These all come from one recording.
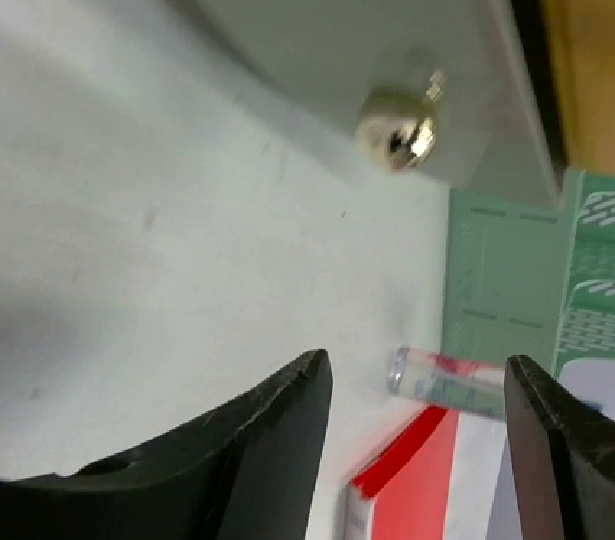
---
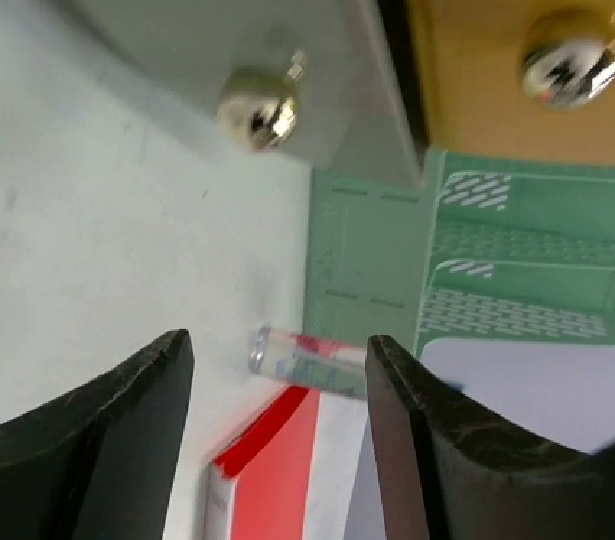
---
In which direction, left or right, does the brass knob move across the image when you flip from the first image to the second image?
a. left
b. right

a. left

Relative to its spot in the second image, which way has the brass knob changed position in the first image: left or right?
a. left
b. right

b. right

